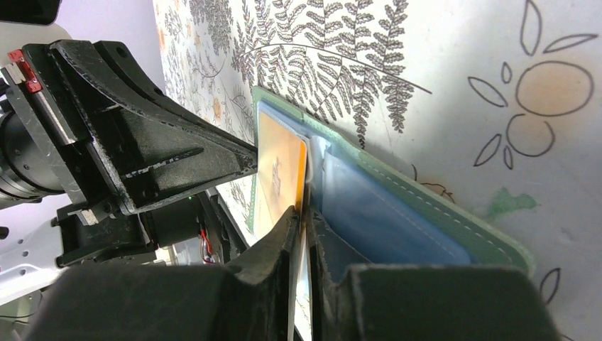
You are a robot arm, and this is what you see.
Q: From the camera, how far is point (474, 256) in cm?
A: 8.0 cm
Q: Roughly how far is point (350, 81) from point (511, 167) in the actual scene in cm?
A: 6.1 cm
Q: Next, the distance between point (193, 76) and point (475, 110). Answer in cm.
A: 30.5 cm
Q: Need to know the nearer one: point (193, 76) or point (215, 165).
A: point (215, 165)
